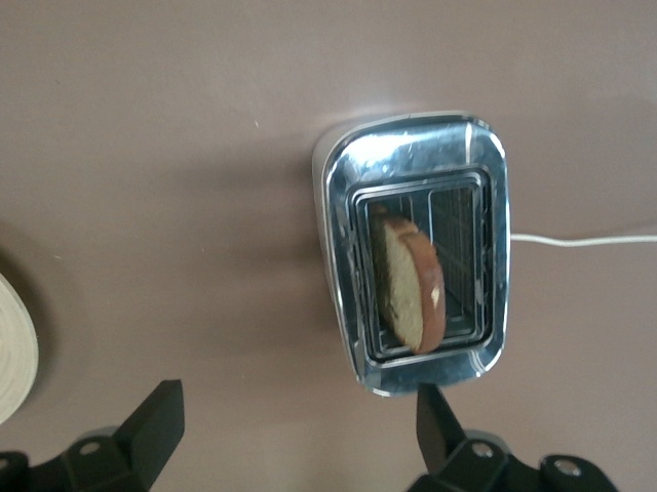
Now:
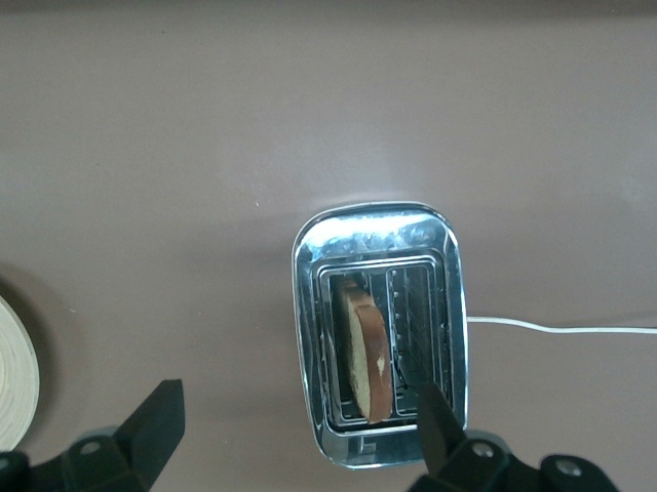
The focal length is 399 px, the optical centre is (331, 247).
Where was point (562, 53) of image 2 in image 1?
out of view
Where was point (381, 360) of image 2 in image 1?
[436, 290]
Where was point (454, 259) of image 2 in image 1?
[501, 177]
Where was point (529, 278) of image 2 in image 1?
[546, 192]
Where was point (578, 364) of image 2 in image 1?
[587, 274]
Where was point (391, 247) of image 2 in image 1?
[435, 166]
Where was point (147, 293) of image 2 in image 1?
[141, 232]
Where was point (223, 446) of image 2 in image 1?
[240, 380]
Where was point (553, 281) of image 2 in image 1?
[570, 194]
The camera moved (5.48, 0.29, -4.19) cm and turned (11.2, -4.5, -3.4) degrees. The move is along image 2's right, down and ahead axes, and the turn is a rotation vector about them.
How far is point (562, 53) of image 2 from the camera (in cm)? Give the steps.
Match in image 1: out of view, so can't triangulate
Estimated depth ~ 51.1 cm
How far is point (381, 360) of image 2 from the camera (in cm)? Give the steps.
Match in image 1: (436, 290)
Lens distortion: small
Without the rotation = (436, 290) rotated by (-11.2, 4.5, 3.4) degrees = (470, 381)
Shift in x = 470 - 381 = 89 px
Pixels from centre = 470 - 331 = 139 px
Depth = (focal length * move right - pixels from centre * move ahead) / shift = (399 * 5.48 - 139 * (-4.19)) / 89 = (2186.52 - (-582.41)) / 89 = 2768.93 / 89 = 31.1 cm
